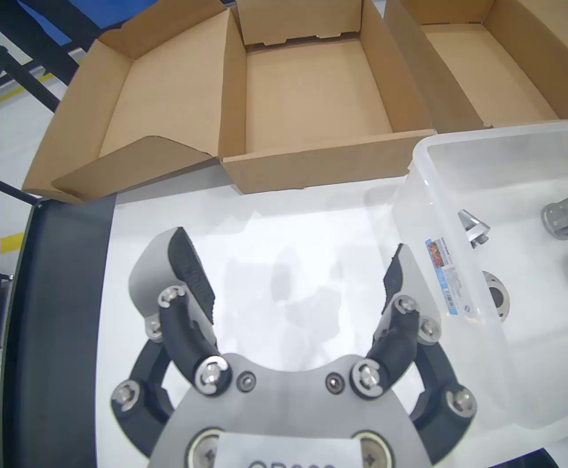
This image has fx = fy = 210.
| the point at <486, 221> depth (from camera) | 227 mm |
| depth of the point at <364, 82> | 312 mm |
| nearer to lens (the table near <275, 220> / the point at <216, 12>) | the table near <275, 220> |
| farther from viewpoint the point at <307, 238> vs the point at <480, 335> | the point at <307, 238> |
